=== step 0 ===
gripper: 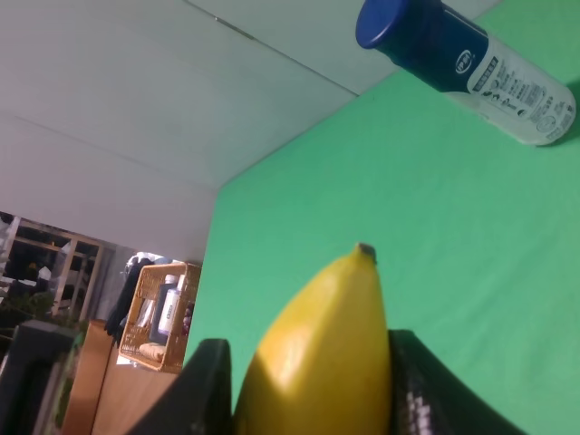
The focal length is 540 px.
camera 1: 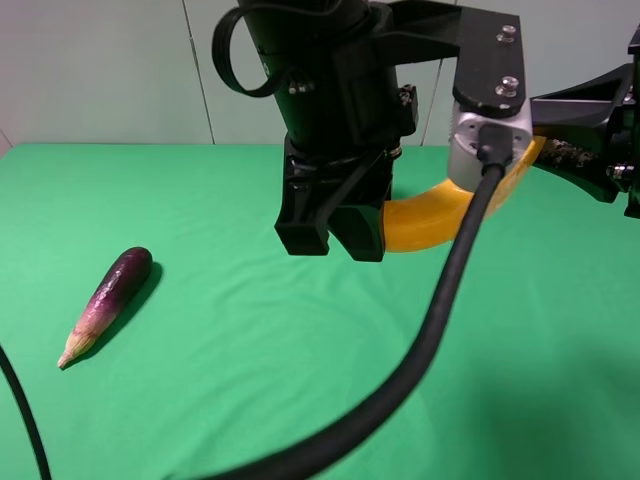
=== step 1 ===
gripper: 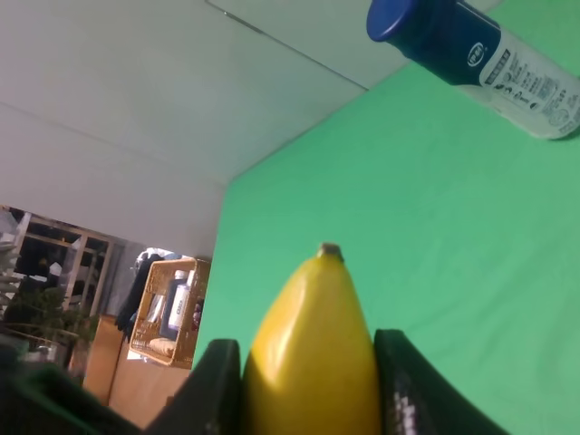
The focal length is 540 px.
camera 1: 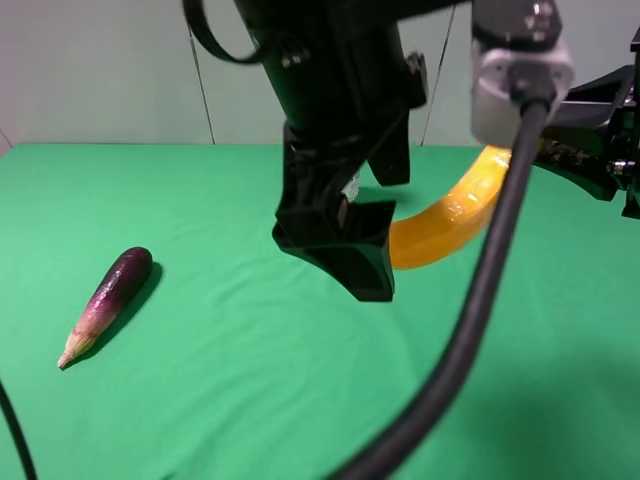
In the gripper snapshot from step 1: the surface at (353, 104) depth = 687mm
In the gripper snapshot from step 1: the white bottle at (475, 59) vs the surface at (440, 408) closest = the surface at (440, 408)
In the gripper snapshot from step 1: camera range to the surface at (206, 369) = 102mm
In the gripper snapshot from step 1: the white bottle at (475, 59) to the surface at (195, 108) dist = 447mm
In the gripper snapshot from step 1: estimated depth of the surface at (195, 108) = 725mm
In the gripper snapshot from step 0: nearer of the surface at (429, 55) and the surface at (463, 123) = the surface at (429, 55)
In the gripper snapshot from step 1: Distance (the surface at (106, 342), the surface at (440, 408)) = 2906mm
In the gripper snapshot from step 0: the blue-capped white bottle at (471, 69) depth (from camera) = 357mm
